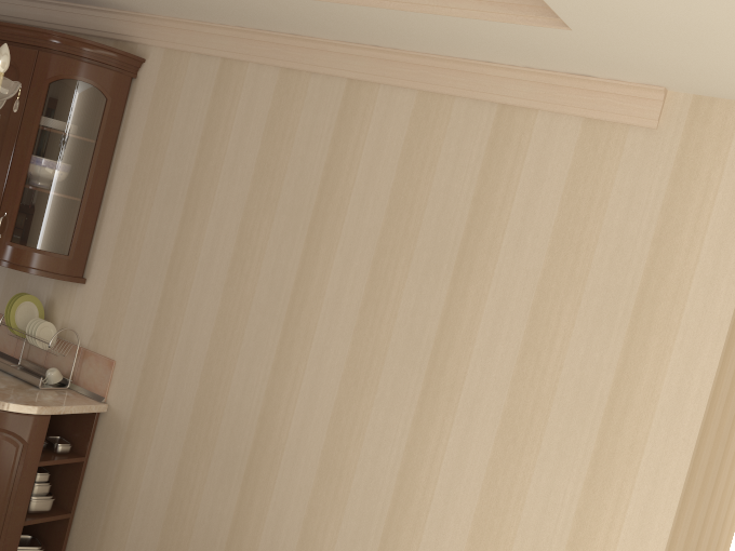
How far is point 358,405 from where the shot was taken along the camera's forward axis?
3493 mm

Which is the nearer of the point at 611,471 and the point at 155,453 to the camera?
the point at 611,471

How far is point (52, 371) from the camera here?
161 inches

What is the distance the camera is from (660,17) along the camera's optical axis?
2321 millimetres

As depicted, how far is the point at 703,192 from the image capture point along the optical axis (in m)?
2.99

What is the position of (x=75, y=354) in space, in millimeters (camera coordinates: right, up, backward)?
(-1290, -351, -4170)

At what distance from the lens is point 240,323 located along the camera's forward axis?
3.77 m

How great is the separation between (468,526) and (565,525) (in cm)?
33

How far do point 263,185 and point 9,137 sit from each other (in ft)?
3.91

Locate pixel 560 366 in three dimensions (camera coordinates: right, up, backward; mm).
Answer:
(626, -297, -3157)

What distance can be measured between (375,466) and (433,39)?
4.92ft

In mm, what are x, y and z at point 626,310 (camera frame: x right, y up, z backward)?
(815, -111, -3074)

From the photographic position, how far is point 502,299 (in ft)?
10.7

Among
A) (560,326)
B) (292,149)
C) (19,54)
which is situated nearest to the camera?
(560,326)

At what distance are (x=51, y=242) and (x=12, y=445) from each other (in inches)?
34.9

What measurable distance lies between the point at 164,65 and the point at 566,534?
2.49 metres

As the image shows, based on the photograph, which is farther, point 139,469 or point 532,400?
point 139,469

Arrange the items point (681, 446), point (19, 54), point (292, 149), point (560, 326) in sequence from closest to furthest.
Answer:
point (681, 446), point (560, 326), point (292, 149), point (19, 54)

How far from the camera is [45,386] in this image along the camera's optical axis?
13.3 ft

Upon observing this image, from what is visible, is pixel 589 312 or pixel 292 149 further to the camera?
pixel 292 149

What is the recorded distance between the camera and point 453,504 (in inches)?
130

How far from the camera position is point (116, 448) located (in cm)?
402

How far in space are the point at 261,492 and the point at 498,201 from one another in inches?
56.1
